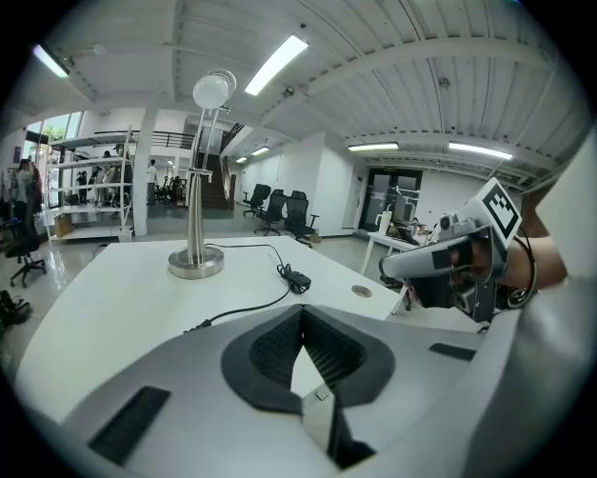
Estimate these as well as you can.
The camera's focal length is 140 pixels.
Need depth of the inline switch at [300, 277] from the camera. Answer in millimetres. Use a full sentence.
From the lens, the inline switch at [300, 277] is about 324 mm away.
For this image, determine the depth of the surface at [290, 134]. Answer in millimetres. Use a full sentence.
Measured from the camera, the surface at [290, 134] is 3380 mm away.
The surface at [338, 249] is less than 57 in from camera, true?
no
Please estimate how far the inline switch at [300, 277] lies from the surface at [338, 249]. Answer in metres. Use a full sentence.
The surface at [338, 249] lies at a distance from the inline switch at [300, 277] of about 3.090 m.
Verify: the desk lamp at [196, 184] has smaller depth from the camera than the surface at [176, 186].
yes
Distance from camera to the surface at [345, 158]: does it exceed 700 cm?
no
